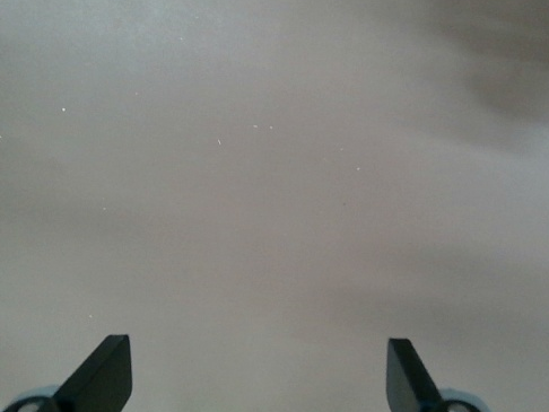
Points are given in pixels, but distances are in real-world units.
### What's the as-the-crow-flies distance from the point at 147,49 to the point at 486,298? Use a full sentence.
The point at 486,298 lies at a distance from the point at 147,49 of about 0.585 m.

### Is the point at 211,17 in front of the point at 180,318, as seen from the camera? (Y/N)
Y

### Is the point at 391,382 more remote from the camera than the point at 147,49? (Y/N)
N

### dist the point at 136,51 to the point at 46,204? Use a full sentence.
The point at 136,51 and the point at 46,204 sit about 0.258 m from each other.

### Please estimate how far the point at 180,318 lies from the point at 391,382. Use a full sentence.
A string stretched from the point at 180,318 to the point at 391,382 would measure 0.566 m.

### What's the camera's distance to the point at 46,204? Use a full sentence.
Measured from the camera, the point at 46,204 is 0.644 m away.

